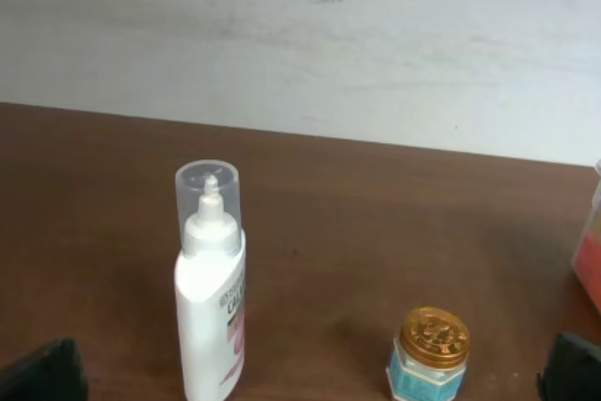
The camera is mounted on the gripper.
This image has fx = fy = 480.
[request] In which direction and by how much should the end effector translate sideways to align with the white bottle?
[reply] Left: 5.1 cm.
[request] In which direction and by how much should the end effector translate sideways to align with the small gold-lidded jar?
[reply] Right: 6.0 cm.
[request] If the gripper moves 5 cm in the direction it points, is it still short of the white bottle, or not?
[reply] Yes.
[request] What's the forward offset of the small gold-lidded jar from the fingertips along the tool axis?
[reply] 12.3 cm.
